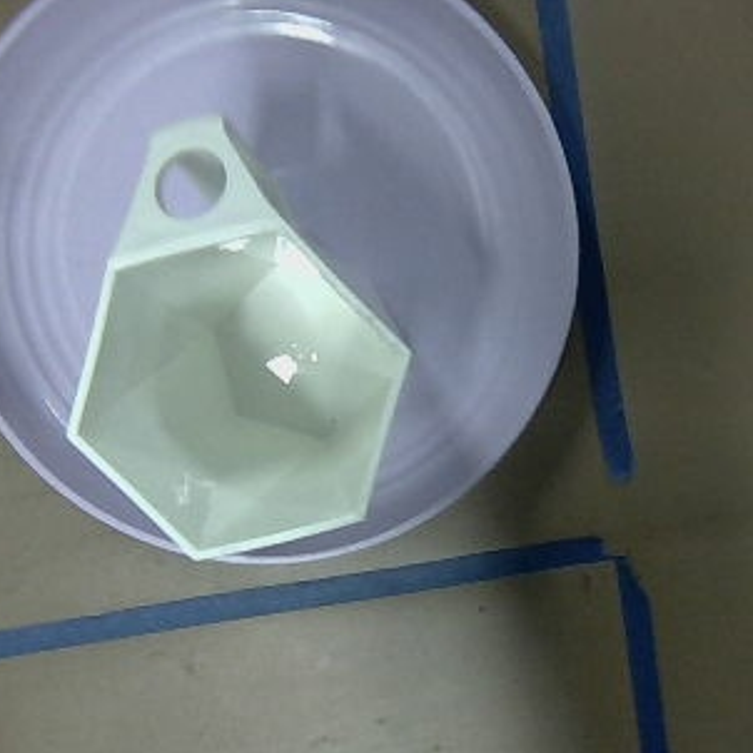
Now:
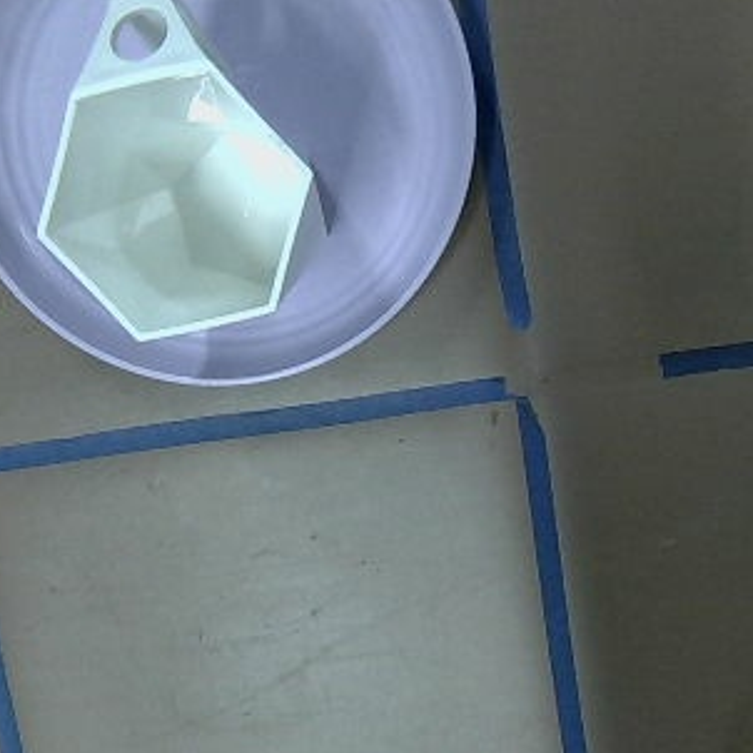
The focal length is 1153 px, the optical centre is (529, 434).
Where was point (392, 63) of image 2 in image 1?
[471, 178]
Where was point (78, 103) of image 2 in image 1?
[118, 273]
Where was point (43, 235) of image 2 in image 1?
[76, 429]
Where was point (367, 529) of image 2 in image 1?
[443, 712]
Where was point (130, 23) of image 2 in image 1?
[178, 166]
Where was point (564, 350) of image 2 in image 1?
[672, 503]
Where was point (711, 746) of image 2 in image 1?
out of view
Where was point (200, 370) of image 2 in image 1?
hidden
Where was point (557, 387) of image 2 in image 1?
[663, 545]
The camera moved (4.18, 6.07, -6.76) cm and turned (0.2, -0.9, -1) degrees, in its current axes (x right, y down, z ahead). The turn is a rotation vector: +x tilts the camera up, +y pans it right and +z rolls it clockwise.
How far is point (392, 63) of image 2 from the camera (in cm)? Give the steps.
Match in image 1: (471, 178)
Lens distortion: small
Without the rotation = (471, 178) rotated by (-0.2, 0.9, 1) degrees = (494, 182)
Parallax in y = 182 - 63 = 119 px
Pixels from centre = 182 - 434 = -252 px
Depth = (focal length · move down - pixels from centre · move ahead) / parallax = (1153 · 6.07 - (-252) · (-6.76)) / 119 = (6998.71 - 1703.52) / 119 = 5295.19 / 119 = 44.5 cm
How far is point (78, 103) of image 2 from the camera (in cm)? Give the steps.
Match in image 1: (118, 273)
Lens distortion: small
Without the rotation = (118, 273) rotated by (-0.2, 0.9, 1) degrees = (141, 271)
Parallax in y = 271 - 103 = 168 px
Pixels from centre = 271 - 434 = -163 px
Depth = (focal length · move down - pixels from centre · move ahead) / parallax = (1153 · 6.07 - (-163) · (-6.76)) / 168 = (6998.71 - 1101.88) / 168 = 5896.83 / 168 = 35.1 cm
